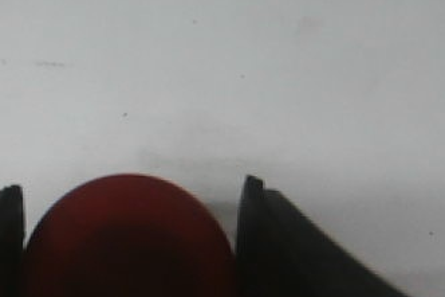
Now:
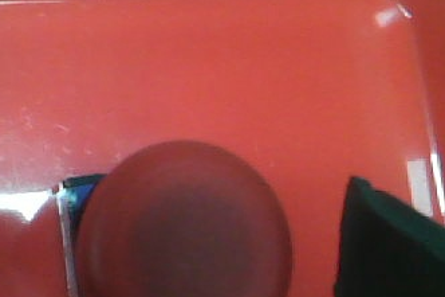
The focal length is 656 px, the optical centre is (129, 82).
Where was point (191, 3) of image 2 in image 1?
out of view
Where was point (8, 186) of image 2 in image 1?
out of view
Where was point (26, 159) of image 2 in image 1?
out of view
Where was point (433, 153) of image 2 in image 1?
out of view
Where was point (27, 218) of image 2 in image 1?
out of view
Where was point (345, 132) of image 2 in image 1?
out of view
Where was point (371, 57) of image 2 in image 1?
out of view
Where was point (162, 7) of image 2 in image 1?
out of view
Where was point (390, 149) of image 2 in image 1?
out of view
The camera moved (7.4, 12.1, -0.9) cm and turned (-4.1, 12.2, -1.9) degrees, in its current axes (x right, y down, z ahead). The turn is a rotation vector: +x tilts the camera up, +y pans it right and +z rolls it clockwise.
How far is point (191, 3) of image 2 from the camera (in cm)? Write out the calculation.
In image 1: out of view, so can't triangulate
Depth ≈ 20.6 cm
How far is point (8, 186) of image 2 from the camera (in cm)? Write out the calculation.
In image 1: out of view, so can't triangulate
Depth ≈ 18.5 cm
